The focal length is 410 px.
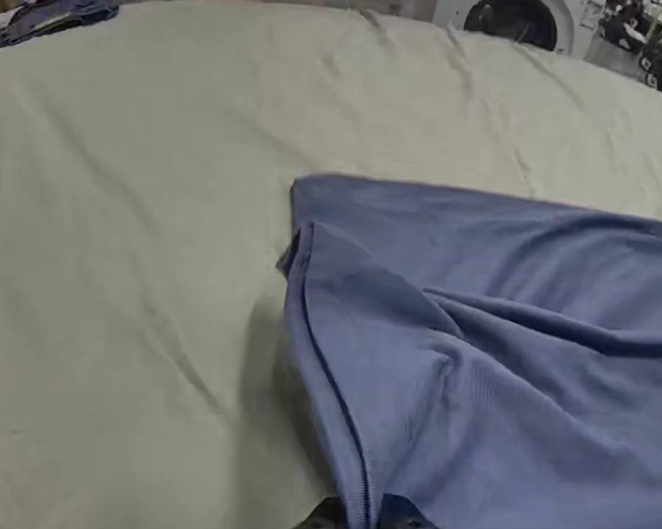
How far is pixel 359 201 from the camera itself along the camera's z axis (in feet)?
0.883

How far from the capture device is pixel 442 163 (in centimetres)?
36.5

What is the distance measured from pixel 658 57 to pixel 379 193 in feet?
16.691

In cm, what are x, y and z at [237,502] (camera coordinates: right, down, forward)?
(-4.6, 11.1, 16.8)

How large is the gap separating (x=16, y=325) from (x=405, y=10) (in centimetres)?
144.9

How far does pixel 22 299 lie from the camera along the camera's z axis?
0.226 meters

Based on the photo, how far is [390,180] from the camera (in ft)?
1.085

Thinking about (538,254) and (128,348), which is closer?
(128,348)

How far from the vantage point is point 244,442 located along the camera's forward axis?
0.188m

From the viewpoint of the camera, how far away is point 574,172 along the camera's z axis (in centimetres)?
39.5

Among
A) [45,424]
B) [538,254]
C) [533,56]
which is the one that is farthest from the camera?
[533,56]

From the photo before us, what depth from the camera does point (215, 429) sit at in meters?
0.191

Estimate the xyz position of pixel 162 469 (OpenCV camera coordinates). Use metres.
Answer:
(-0.085, 0.098, 0.173)

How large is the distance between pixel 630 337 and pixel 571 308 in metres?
0.044

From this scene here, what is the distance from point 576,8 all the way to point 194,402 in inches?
63.51

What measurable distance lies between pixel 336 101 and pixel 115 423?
0.374 m

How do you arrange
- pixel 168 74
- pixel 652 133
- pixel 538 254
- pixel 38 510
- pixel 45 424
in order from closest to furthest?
pixel 38 510 → pixel 45 424 → pixel 538 254 → pixel 168 74 → pixel 652 133

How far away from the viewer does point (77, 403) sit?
0.189m

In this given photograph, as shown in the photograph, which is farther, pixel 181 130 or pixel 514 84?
pixel 514 84

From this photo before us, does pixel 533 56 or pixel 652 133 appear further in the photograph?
pixel 533 56

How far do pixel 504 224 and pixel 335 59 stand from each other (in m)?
0.376

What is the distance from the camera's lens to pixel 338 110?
1.355ft

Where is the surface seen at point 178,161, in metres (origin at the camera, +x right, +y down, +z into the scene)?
(-0.129, -0.089, 0.328)
